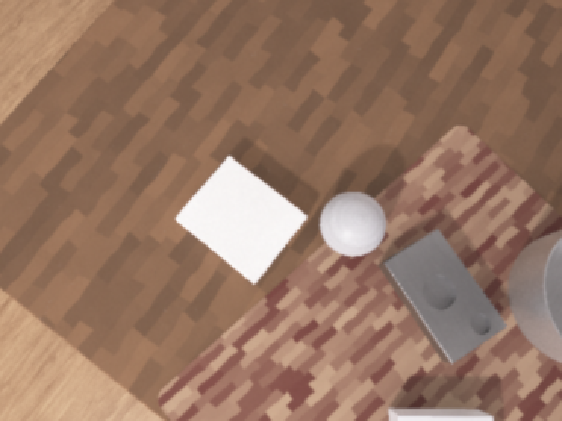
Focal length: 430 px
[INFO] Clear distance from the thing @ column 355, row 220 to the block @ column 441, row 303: 0.7 inches
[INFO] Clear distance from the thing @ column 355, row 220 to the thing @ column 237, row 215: 0.5 inches
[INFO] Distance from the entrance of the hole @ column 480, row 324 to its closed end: 0.3 inches
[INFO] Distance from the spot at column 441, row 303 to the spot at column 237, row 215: 9.1 inches
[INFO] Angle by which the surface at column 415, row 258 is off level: 0°
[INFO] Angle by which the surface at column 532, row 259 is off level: 87°
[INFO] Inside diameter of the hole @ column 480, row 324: 0.8 inches
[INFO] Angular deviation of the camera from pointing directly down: 13°
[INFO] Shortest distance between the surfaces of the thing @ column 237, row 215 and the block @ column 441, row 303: 3.6 inches
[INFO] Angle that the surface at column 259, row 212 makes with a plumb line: 90°
